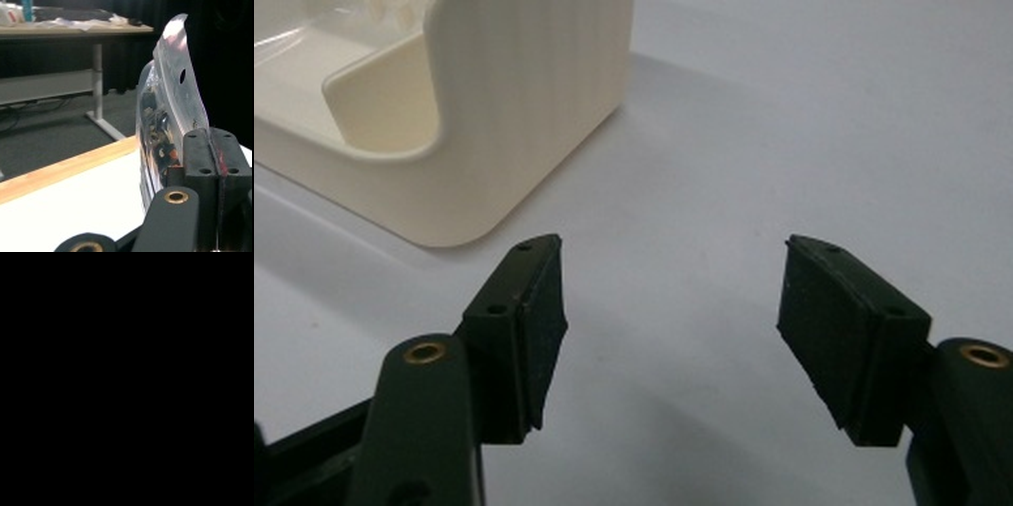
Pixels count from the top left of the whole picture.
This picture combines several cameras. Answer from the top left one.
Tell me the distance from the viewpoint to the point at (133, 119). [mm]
2246 millimeters

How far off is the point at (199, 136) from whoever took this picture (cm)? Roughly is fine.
11 centimeters

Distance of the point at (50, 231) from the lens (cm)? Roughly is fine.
48 centimeters

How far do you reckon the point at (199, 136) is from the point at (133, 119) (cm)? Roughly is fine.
214 centimeters

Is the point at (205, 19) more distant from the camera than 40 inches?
yes

